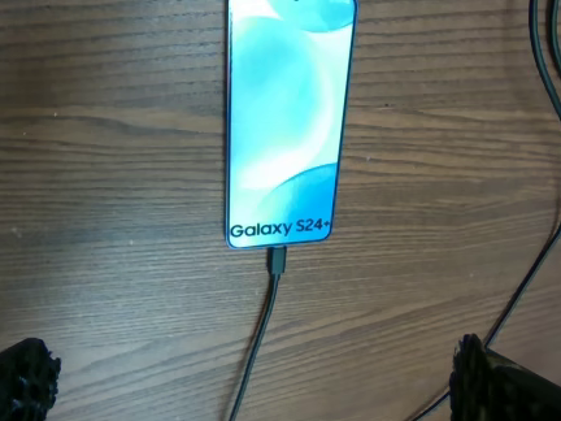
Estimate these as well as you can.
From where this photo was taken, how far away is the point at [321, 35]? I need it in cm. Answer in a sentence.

Measured from the camera, the point at [321, 35] is 24.3 cm away.

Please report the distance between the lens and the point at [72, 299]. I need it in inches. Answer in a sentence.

The point at [72, 299] is at a depth of 10.4 in.

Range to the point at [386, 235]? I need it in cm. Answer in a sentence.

In this image, the depth of the point at [386, 235] is roughly 32.8 cm.

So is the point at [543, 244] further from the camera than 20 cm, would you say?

yep

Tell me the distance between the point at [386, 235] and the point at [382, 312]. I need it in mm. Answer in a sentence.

Taking depth into account, the point at [386, 235] and the point at [382, 312] are 74 mm apart.

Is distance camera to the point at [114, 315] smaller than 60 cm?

yep

